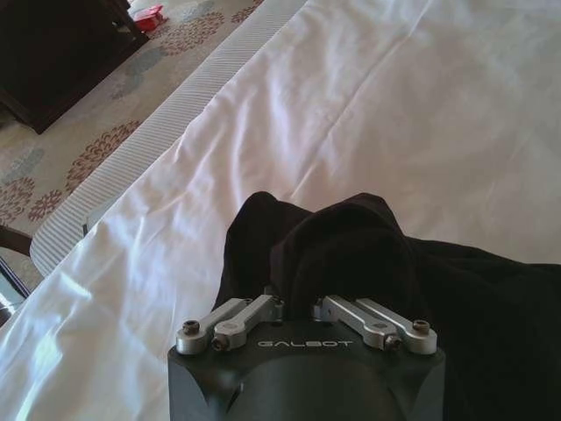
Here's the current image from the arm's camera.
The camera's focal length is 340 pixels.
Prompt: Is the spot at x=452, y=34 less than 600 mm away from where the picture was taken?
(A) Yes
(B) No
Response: (A) Yes

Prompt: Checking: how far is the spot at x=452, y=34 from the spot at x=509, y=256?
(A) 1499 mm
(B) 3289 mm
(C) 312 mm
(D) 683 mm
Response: (C) 312 mm

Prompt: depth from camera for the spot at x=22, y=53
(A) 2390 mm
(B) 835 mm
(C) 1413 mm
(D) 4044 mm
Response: (A) 2390 mm

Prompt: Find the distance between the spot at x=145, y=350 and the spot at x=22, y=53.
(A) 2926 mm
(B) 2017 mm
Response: (A) 2926 mm

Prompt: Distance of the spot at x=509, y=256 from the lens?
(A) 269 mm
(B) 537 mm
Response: (A) 269 mm

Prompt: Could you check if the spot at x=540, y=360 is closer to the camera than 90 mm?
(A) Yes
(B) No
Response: (B) No

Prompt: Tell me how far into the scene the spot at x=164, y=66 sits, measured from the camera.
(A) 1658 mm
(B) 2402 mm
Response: (B) 2402 mm

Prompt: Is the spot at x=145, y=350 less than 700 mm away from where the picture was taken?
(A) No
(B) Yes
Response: (B) Yes

